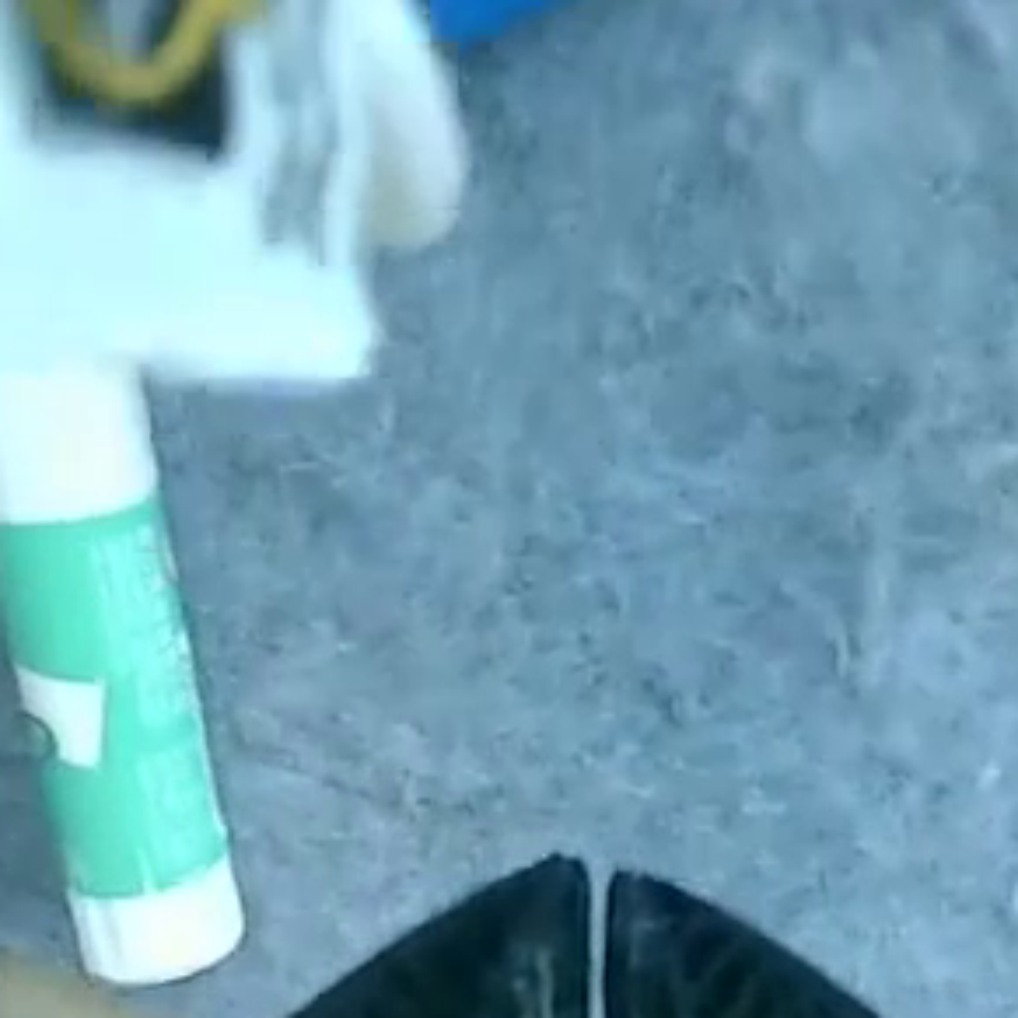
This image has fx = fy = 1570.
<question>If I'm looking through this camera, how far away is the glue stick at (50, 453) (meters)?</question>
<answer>0.181</answer>
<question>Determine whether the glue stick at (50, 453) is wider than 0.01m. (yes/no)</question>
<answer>Yes</answer>
